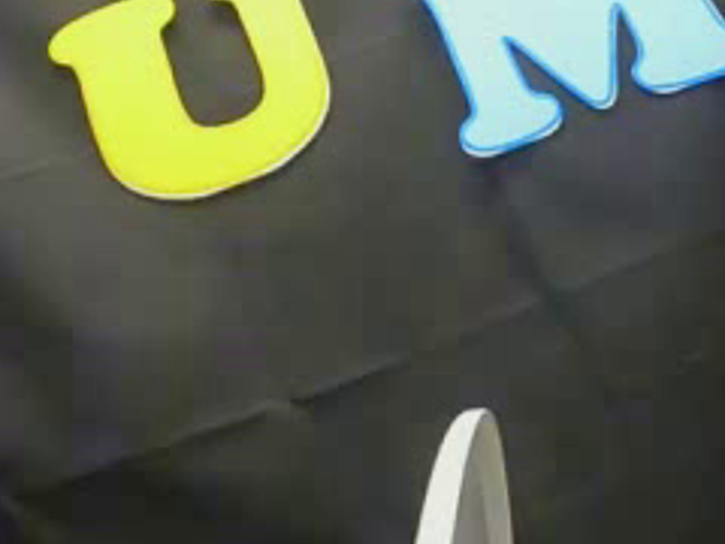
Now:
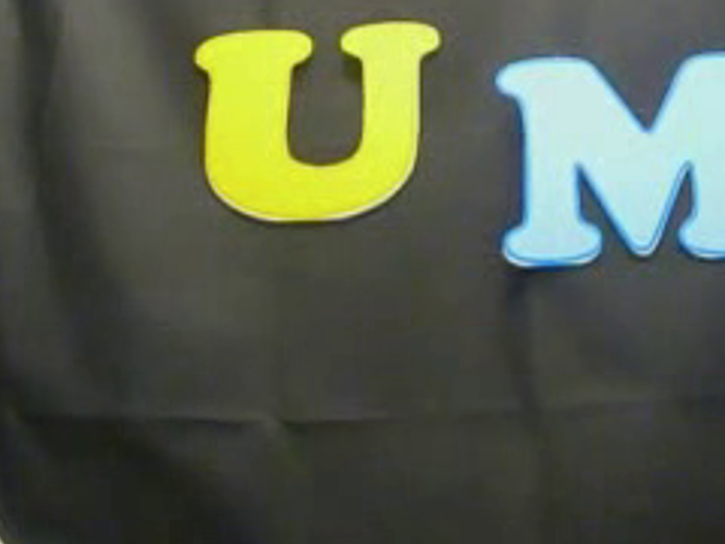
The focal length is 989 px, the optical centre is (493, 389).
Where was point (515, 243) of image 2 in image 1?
[471, 135]
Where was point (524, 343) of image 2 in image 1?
[518, 234]
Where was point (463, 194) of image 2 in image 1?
[396, 104]
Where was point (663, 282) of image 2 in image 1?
[635, 129]
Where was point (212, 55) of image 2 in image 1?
[68, 46]
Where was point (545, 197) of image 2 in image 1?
[485, 80]
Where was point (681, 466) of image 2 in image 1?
out of view
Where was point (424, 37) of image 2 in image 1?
out of view
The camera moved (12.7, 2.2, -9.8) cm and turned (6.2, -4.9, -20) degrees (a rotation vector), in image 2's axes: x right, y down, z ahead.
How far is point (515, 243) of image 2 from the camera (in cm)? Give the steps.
Same point in image 1: (471, 135)
Lens distortion: too large to triangulate
Estimated depth ≈ 121.0 cm
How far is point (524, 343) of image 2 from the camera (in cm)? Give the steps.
Same point in image 1: (518, 234)
Lens distortion: too large to triangulate
Estimated depth ≈ 119.4 cm
